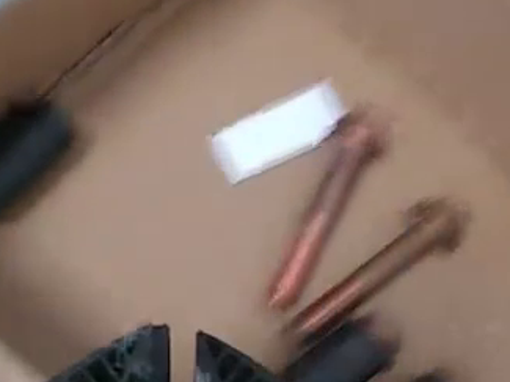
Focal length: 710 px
the white label width (real) = 2cm
farther from lens, the black sleeve or the white label = the white label
